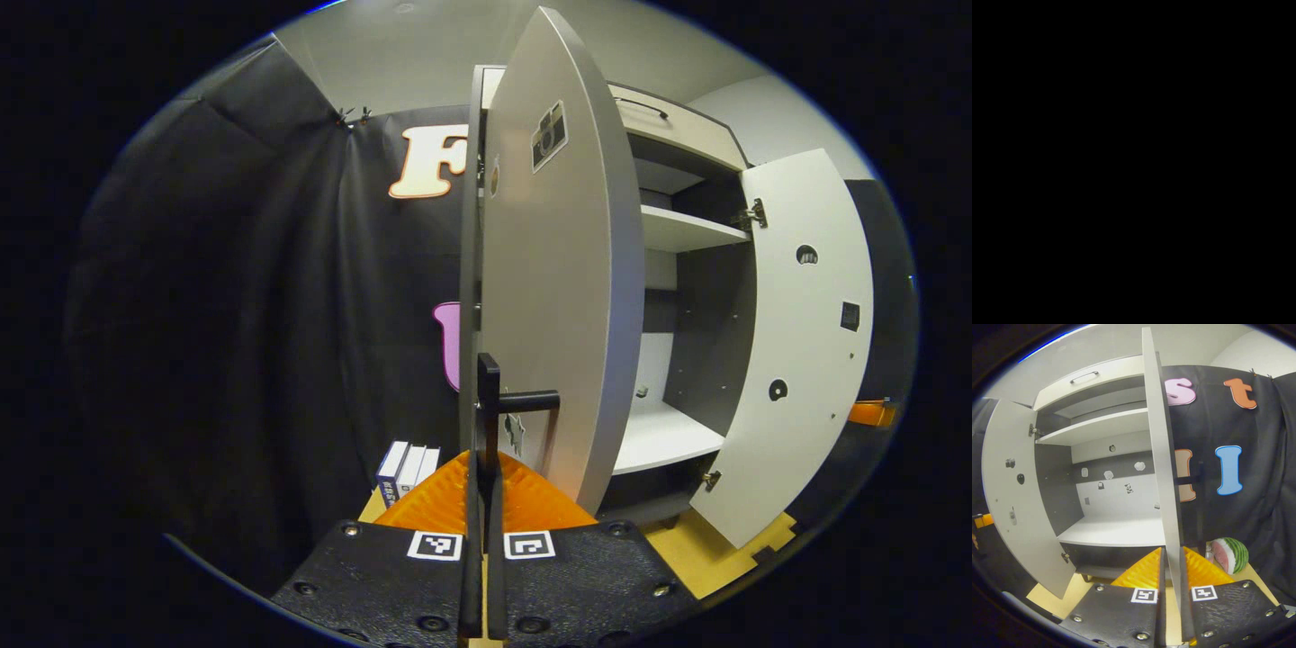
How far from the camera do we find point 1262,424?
498 mm

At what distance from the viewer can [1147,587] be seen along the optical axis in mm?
73

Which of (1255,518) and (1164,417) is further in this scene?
(1255,518)

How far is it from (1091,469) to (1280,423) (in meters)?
1.09

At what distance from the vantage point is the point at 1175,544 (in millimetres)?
133

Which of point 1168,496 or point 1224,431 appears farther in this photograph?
point 1224,431

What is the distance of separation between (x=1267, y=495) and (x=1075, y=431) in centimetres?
103.8

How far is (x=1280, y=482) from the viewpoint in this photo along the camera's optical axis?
51.9cm

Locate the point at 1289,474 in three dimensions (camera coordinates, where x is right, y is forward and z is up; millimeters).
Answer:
(850, 452, 86)

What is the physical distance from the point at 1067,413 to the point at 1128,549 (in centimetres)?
76.9

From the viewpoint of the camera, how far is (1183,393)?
60.0 centimetres

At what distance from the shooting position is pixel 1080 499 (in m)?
0.74

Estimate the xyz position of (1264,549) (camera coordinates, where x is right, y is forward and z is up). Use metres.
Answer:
(0.952, 0.658, -0.562)

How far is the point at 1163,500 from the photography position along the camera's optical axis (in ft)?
0.41

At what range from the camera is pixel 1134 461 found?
63.9 cm

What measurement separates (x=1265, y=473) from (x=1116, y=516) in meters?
0.85

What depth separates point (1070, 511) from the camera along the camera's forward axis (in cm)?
64.2

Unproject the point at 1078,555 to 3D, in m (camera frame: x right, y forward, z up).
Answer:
(-0.287, 0.587, -0.360)

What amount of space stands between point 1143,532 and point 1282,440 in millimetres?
938

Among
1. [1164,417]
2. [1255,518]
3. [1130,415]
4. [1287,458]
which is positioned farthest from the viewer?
[1255,518]

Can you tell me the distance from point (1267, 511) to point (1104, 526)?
0.95m

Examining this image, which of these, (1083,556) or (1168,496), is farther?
(1083,556)

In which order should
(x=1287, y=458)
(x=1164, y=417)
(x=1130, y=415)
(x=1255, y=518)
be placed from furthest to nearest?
(x=1255, y=518)
(x=1287, y=458)
(x=1130, y=415)
(x=1164, y=417)
